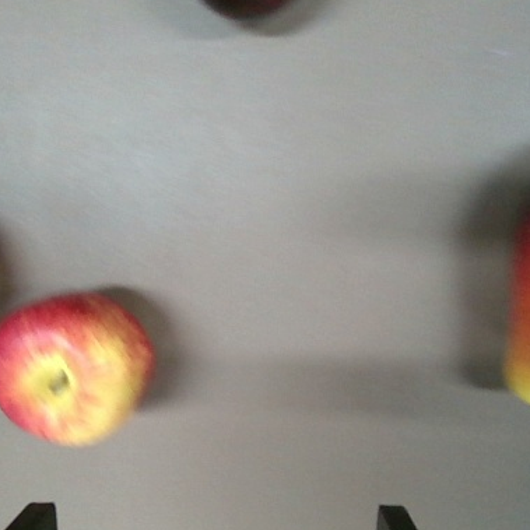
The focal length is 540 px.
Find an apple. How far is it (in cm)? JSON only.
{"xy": [67, 369], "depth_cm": 24.6}
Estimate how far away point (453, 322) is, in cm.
27.3
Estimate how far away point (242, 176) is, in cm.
27.0
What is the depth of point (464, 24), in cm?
23.8
